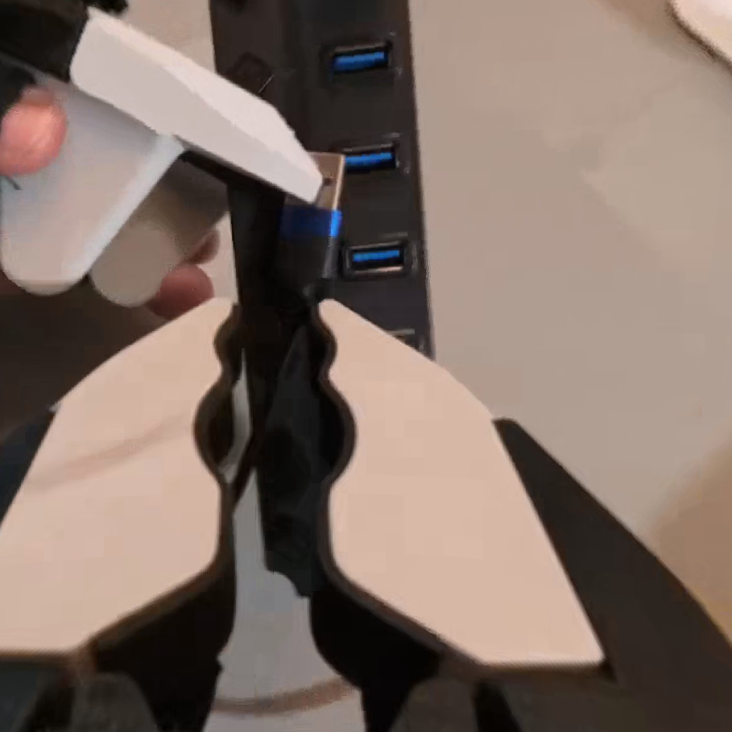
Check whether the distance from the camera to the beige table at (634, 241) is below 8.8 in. no
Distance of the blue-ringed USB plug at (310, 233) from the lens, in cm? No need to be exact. about 14 cm
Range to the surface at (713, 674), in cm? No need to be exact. about 7 cm
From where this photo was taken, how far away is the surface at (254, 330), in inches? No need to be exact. about 6 in
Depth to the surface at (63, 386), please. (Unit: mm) about 212 mm
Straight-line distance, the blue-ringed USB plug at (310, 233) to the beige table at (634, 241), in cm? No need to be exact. about 23 cm
